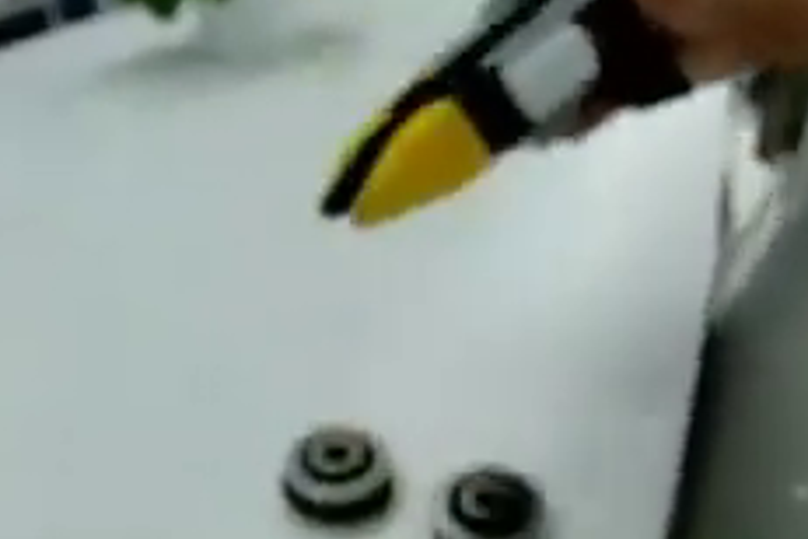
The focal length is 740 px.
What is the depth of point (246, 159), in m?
0.605
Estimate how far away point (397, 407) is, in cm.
33.3
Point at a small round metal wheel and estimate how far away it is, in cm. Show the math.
Pixel: (334, 467)
Opposite edges: (285, 477), (393, 477)
Apparent size = 393 − 285 = 108 px
Real size ≈ 4.1 cm
Distance from the camera = focal length × real size / apparent size = 740 × 4.1 / 108 = 28.1 cm
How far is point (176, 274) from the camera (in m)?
0.444
